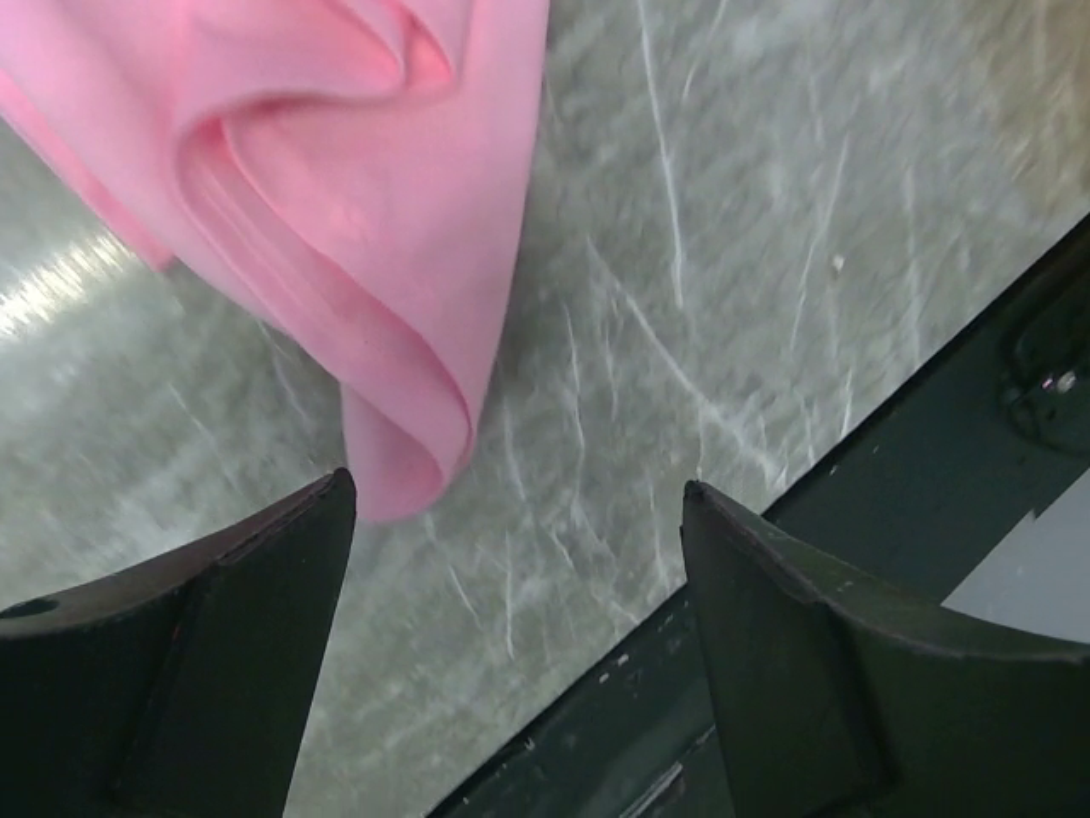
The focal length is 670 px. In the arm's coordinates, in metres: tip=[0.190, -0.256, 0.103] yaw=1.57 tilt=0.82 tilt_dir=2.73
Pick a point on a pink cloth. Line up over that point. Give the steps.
Pink cloth: at (324, 154)
Where the gripper would land: (448, 445)
Error right in the image ≈ -0.031 m
Error up in the image ≈ 0.088 m
Image right, in the arm's axes = (cos(yaw), sin(yaw)) = (cos(1.57), sin(1.57)) = (0.001, 1.000)
Image up, in the arm's axes = (-sin(yaw), cos(yaw)) = (-1.000, 0.001)
Move = error right × image right + error up × image up = -0.031 × (0.001, 1.000) + 0.088 × (-1.000, 0.001) = (-0.088, -0.031) m
New position = tip + move = (0.190, -0.256) + (-0.088, -0.031) = (0.102, -0.287) m
Length of the move = √((-0.088)² + (-0.031)²) = 0.093 m
Lined up before the move (within 0.02 m)? 0.093 ≥ 0.02, so no
